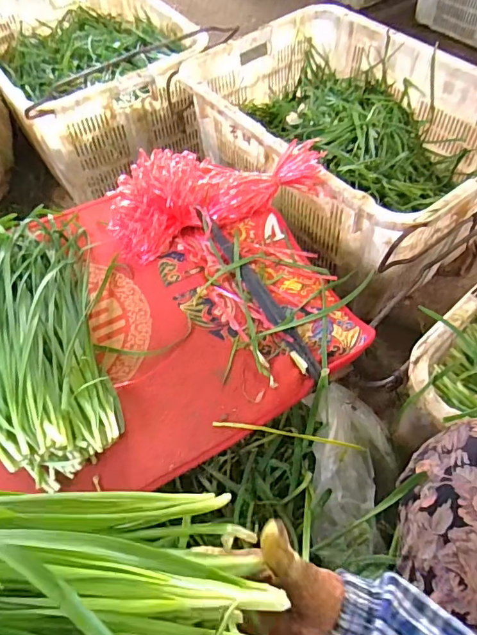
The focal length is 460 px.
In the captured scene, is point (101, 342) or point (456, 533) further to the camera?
point (101, 342)

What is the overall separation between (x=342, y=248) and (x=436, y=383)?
0.396 m

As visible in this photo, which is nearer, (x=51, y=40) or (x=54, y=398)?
(x=54, y=398)

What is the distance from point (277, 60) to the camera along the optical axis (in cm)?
116.6

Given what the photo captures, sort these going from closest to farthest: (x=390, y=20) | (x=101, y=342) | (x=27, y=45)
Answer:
(x=101, y=342), (x=27, y=45), (x=390, y=20)

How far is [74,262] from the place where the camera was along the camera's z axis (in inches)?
27.89

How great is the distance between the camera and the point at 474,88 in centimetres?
97.9

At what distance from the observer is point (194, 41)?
1074 mm

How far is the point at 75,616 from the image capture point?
7.69 inches

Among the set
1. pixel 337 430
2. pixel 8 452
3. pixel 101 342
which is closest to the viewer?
pixel 8 452

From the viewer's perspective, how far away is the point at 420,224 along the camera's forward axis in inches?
28.55

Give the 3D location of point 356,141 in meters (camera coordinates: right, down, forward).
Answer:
(0.265, -0.397, 1.027)

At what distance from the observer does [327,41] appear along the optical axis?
3.890ft

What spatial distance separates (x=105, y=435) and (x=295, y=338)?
0.270 meters

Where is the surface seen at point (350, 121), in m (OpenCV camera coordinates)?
(0.255, -0.447, 1.042)

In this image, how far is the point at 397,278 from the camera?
35.39 inches

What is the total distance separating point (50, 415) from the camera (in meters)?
0.511

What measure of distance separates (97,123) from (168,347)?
674 millimetres

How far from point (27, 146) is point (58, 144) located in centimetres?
38.2

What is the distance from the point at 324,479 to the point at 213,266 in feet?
1.133

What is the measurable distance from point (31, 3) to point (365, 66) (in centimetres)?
98.9

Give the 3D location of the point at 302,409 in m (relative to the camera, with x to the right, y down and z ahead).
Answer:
(0.097, 0.140, 0.689)
